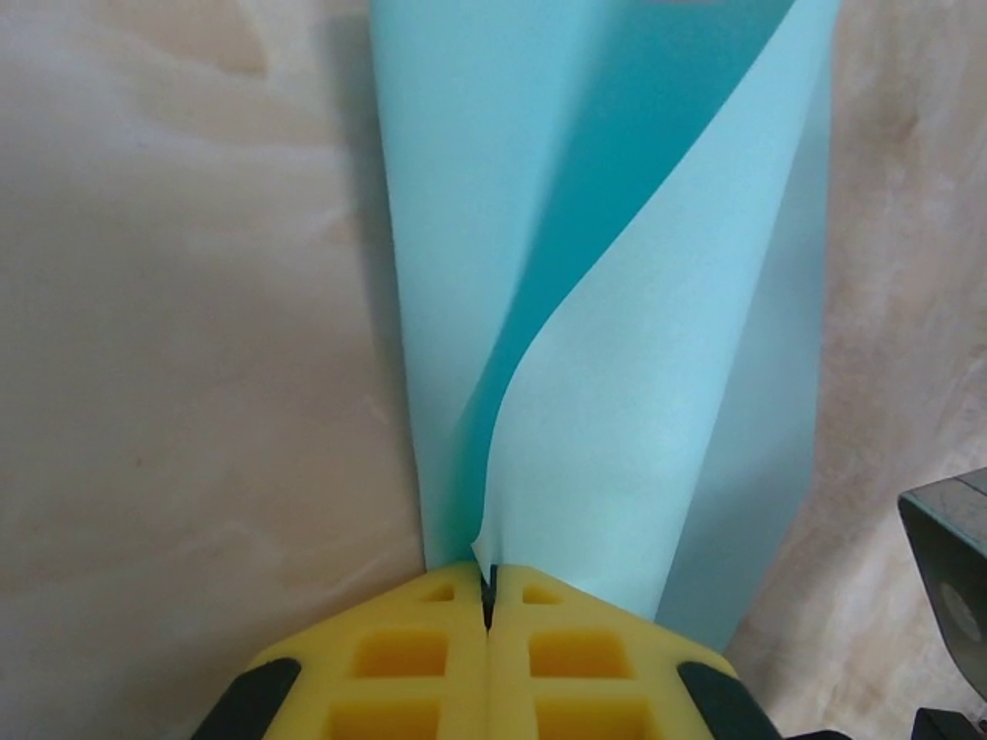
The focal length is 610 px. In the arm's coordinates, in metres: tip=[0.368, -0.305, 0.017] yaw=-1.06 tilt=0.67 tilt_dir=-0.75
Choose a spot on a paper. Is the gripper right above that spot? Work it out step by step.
Paper: pixel (648, 387)
Going straight down, the gripper lands at: (478, 588)
Error right in the image: about 0.024 m
Error up in the image: about 0.031 m
Image right, in the arm's axes = (cos(yaw), sin(yaw)) = (cos(-1.06), sin(-1.06)) = (0.489, -0.872)
Image up, in the arm's axes = (-sin(yaw), cos(yaw)) = (0.872, 0.489)
Move = error right * image right + error up * image up = 0.024 * (0.489, -0.872) + 0.031 * (0.872, 0.489) = (0.039, -0.006) m
Goal = tip + move = (0.368, -0.305) + (0.039, -0.006) = (0.407, -0.311) m
Distance to move = sqrt(0.039^2 + (-0.006)^2) = 0.039 m
Lined up (within 0.02 m)? 0.039 >= 0.02, so no
